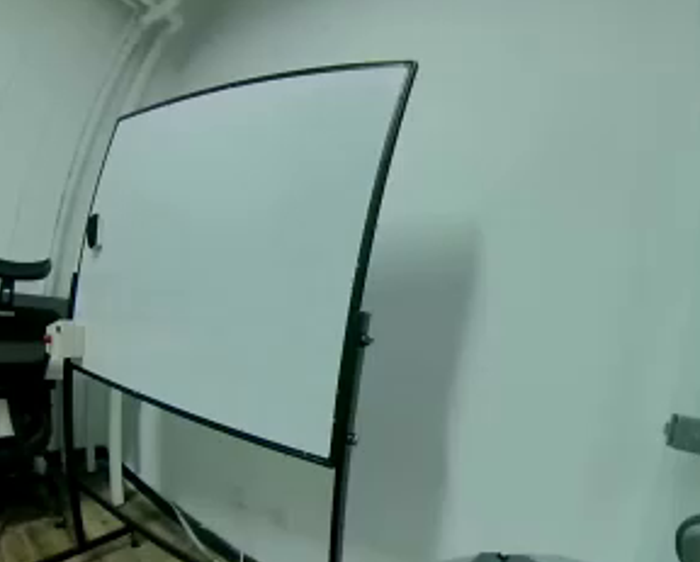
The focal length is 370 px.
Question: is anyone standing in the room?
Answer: No, nobody in view.

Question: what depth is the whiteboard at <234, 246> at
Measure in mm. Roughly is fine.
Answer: 965 mm

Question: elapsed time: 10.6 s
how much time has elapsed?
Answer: 10.6 s have elapsed.

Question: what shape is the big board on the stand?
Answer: It's a rectangle, though its edges look bowed in the photo.

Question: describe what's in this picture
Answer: A blank whiteboard on a dark metal stand in front of a pale wall, with a dark chair-like object at the left and parts of grey objects at the lower right.

